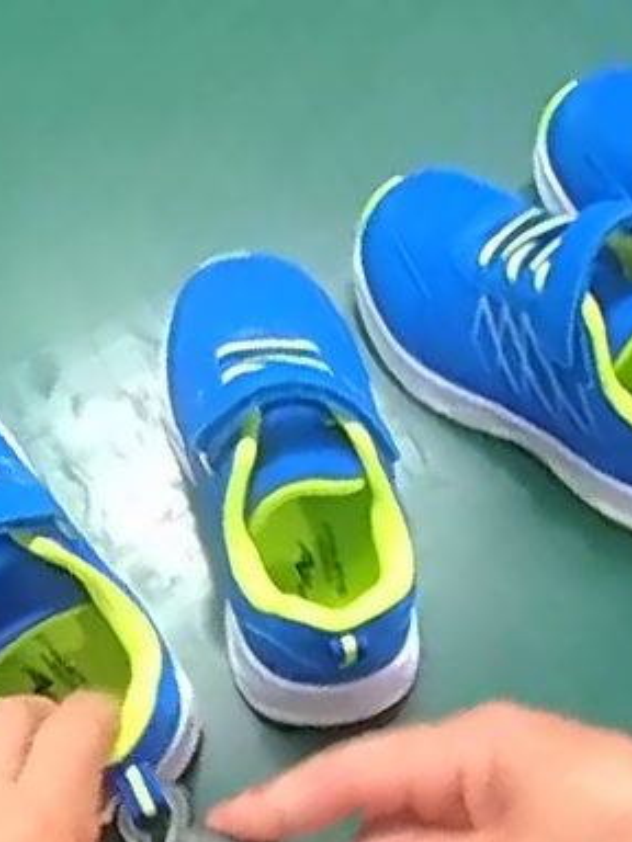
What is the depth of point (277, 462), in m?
0.38
